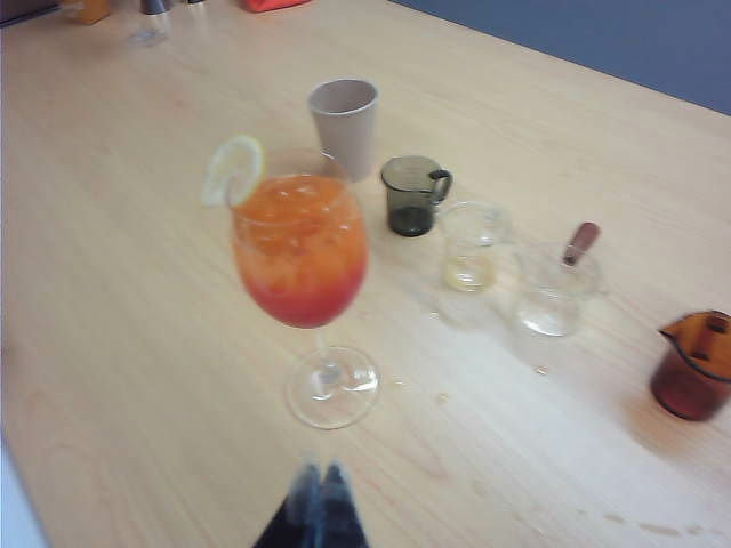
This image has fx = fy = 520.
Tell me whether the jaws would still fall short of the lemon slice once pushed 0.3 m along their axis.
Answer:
no
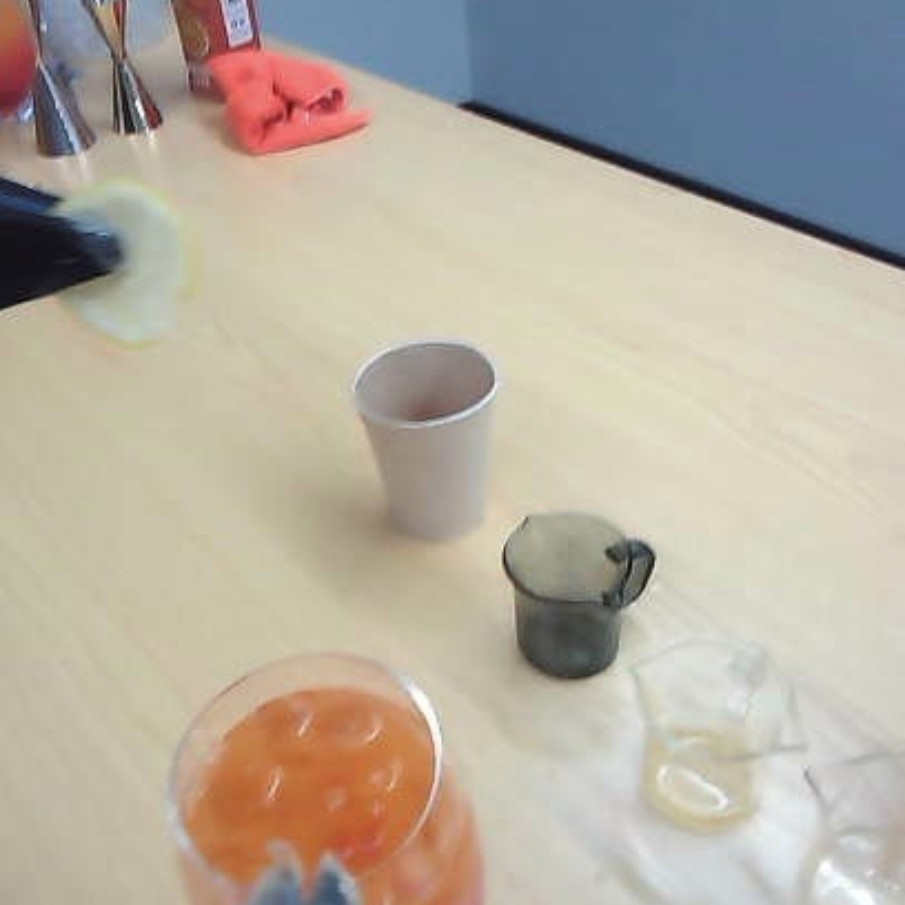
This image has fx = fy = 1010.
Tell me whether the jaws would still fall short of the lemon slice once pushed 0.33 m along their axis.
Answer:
no
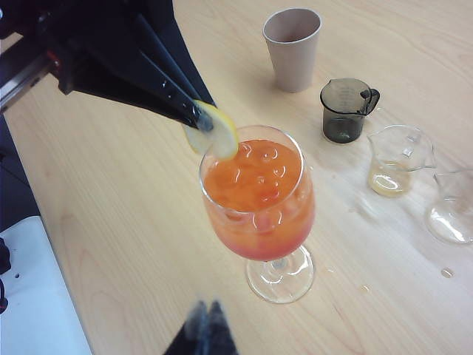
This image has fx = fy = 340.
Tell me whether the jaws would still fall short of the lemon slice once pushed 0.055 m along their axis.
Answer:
yes
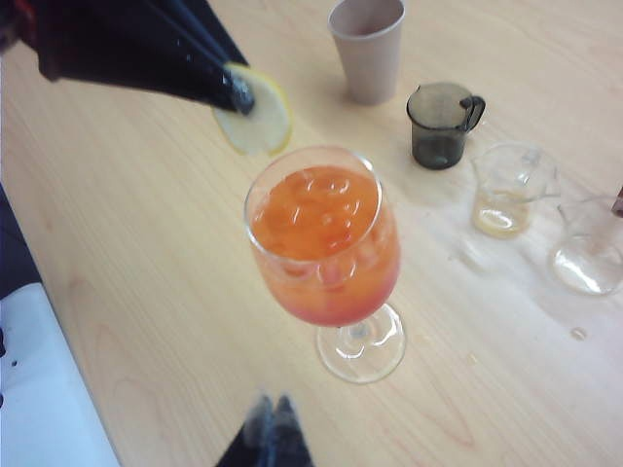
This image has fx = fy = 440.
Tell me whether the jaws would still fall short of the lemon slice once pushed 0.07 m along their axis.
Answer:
yes
